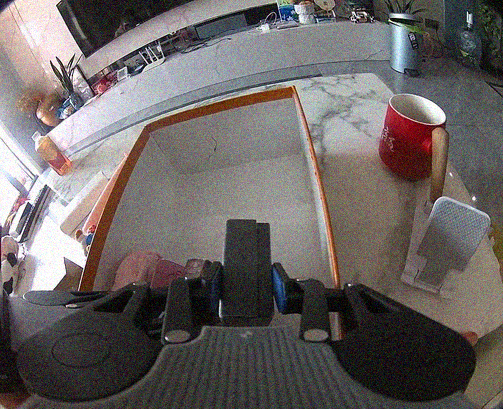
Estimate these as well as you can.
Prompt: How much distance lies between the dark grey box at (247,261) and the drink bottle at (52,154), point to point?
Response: 0.790 meters

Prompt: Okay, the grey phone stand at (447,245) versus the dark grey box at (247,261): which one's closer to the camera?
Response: the dark grey box

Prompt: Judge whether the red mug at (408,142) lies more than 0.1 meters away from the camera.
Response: yep

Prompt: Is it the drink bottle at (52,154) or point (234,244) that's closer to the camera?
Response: point (234,244)

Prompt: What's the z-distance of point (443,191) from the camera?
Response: 0.243 meters

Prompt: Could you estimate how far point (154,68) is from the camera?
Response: 1.443 meters

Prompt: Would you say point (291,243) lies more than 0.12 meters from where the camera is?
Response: yep

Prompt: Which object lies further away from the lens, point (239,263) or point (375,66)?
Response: point (375,66)

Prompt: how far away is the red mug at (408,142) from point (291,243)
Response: 0.189 meters

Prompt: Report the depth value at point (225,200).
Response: 0.333 meters

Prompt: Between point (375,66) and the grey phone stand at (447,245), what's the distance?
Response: 1.698 meters

